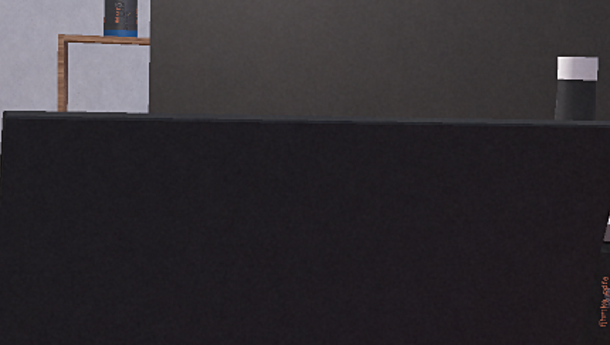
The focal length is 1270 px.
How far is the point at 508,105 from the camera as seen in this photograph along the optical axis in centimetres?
149.3

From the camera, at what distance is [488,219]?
641 millimetres

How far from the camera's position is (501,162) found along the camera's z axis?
0.630 metres

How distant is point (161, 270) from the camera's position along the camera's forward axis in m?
0.588

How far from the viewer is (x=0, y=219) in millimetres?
551

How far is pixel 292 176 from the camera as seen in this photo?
592 mm

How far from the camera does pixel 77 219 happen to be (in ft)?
1.847

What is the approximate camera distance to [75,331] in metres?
0.585

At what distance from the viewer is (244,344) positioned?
620 mm

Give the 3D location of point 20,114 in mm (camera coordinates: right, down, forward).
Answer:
(-118, -24, 538)

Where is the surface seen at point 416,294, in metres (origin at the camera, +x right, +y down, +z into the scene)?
(0.057, 0.062, 0.644)
